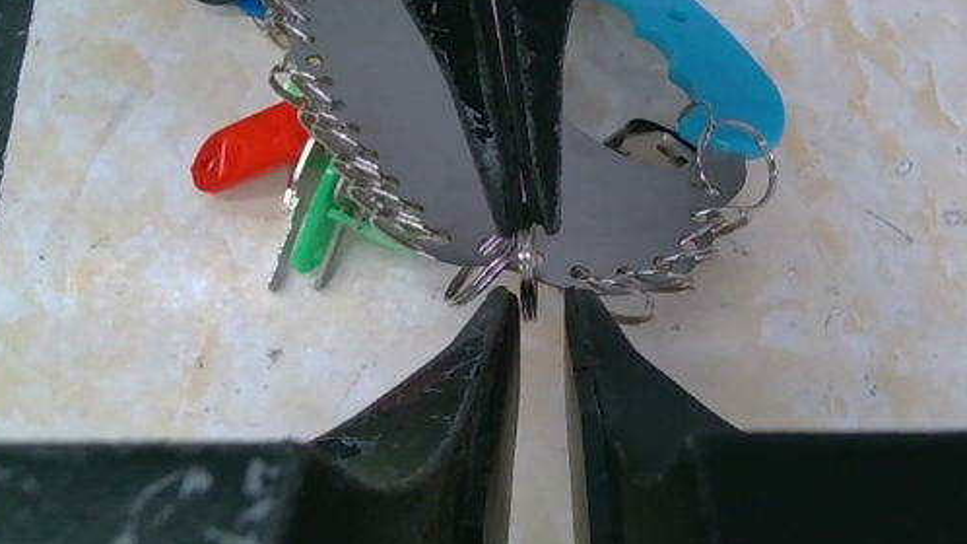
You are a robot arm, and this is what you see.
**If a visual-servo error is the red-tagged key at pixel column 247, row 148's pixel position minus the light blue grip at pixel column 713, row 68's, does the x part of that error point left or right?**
left

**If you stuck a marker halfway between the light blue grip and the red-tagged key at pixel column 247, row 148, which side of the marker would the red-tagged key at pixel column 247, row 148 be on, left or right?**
left

